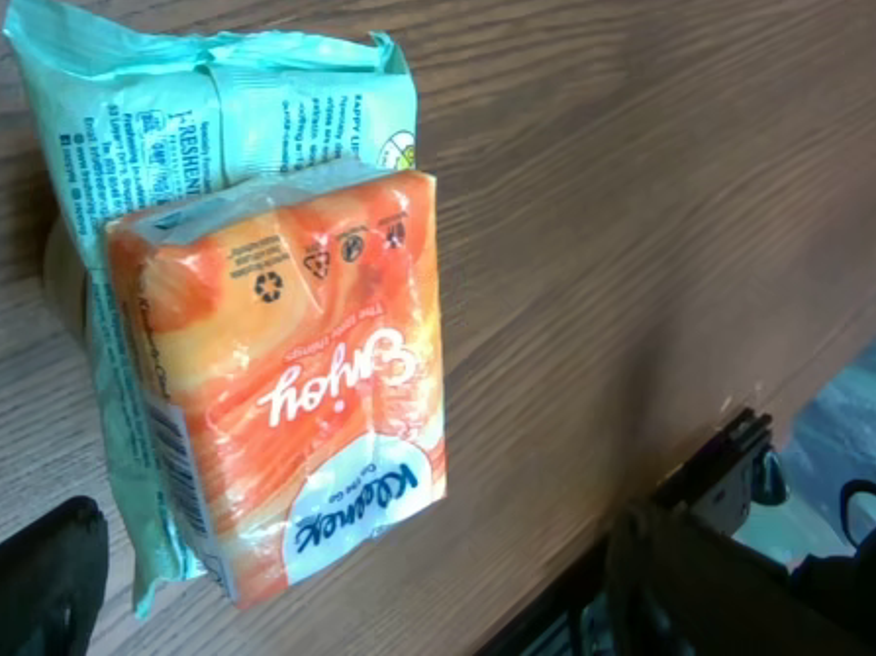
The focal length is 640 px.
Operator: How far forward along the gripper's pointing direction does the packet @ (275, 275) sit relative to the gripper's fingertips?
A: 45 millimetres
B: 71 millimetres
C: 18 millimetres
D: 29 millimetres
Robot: C
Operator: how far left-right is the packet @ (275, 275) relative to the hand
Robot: 10 millimetres to the left.
